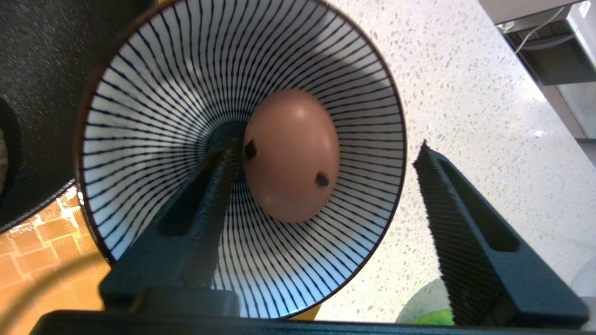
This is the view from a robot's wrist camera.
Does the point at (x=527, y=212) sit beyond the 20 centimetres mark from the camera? yes
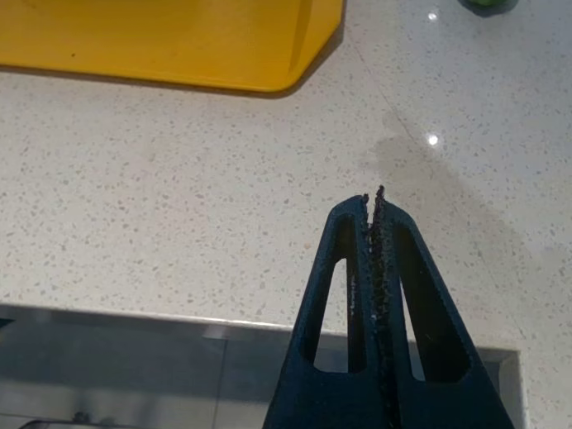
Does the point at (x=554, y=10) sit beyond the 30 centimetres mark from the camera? yes
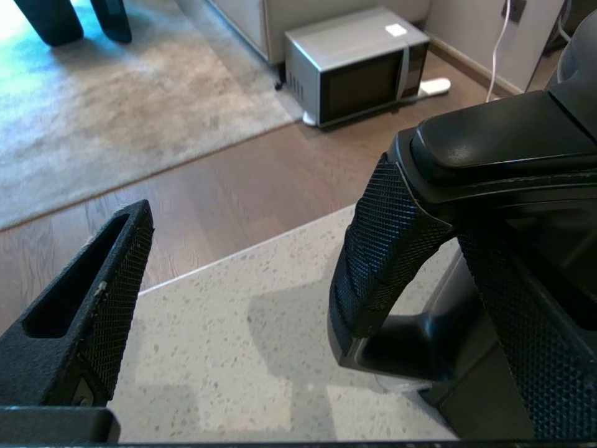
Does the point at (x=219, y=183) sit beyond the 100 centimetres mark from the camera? yes
